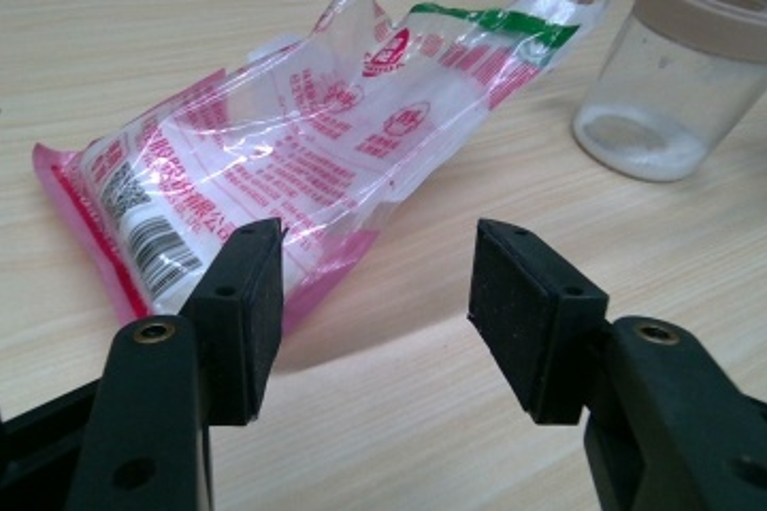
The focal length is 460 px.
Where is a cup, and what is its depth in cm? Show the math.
Pixel: (702, 52)
Opposite edges: (616, 38), (748, 106)
Apparent size = √((748 - 616)² + (106 - 38)²) = 148 px
Actual size ≈ 7.4 cm
Distance = focal length × actual size / apparent size = 460 × 7.4 / 148 = 23.0 cm
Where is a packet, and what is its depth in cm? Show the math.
Pixel: (303, 139)
Opposite edges: (101, 267), (571, 40)
Apparent size = √((571 - 101)² + (267 - 40)²) = 522 px
Actual size ≈ 20.0 cm
Distance = focal length × actual size / apparent size = 460 × 20.0 / 522 = 17.6 cm
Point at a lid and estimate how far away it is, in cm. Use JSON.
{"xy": [733, 28], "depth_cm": 20.5}
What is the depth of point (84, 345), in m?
0.17
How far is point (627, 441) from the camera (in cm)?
6.8
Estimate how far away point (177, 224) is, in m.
0.17
